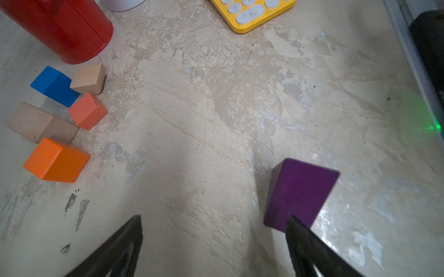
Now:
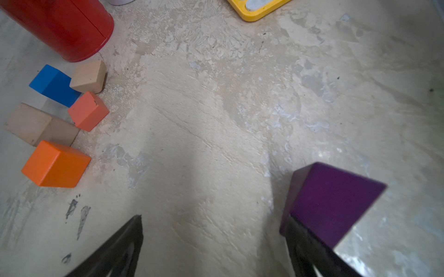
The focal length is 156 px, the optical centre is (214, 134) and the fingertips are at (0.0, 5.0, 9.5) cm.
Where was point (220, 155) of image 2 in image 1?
[211, 153]
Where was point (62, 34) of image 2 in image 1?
[63, 37]
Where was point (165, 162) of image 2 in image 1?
[161, 159]
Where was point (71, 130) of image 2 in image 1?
[70, 129]
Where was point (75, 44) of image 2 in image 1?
[75, 47]
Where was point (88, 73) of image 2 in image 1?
[89, 75]
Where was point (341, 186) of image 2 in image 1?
[308, 175]
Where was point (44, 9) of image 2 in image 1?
[47, 14]
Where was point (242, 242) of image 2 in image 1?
[228, 229]
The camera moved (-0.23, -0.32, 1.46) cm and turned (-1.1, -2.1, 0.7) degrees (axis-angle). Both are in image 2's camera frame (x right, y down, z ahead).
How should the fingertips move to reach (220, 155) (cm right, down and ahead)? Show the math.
Match in image 1: (211, 153)
Lens distortion: small
Without the rotation = (211, 153) rotated by (1.1, 2.1, -0.7) degrees = (217, 150)
Shift in y = 150 − 155 = -5 px, too small to triangulate
Depth by eye ≈ 12.7 cm
Right of the camera = (x − centre x) × depth / focal length = (220 − 214) × 12.7 / 156 = 0.5 cm
Down from the camera = (y − centre y) × depth / focal length = (155 − 134) × 12.7 / 156 = 1.7 cm
Offset = (right, down, depth) − fingertips = (0.5, 1.7, 12.7) − (0.0, 5.0, 9.5) = (0.5, -3.3, 3.2) cm
Would the fingertips close on that exact spot? no
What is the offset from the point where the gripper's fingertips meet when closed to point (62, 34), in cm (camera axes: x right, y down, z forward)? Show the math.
Match in image 1: (63, 37)
Lens distortion: small
Without the rotation = (63, 37) rotated by (1.1, 2.1, -0.7) degrees = (71, 38)
Shift in x = 71 − 62 = 9 px, too small to triangulate
Depth by eye ≈ 18.0 cm
Right of the camera ≈ -17.7 cm
Down from the camera ≈ -10.9 cm
Offset = (right, down, depth) − fingertips = (-17.7, -10.9, 18.0) − (0.0, 5.0, 9.5) = (-17.7, -15.9, 8.5) cm
Would the fingertips close on that exact spot? no
